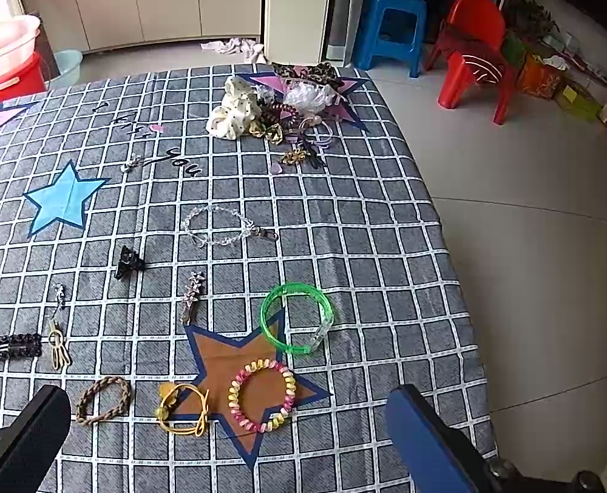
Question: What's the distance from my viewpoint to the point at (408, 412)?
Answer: Around 0.097m

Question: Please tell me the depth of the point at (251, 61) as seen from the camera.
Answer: Around 1.609m

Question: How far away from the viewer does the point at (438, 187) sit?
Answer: Around 1.344m

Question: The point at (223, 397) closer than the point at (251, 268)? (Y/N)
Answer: Y

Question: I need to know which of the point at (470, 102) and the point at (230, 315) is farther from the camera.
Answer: The point at (470, 102)

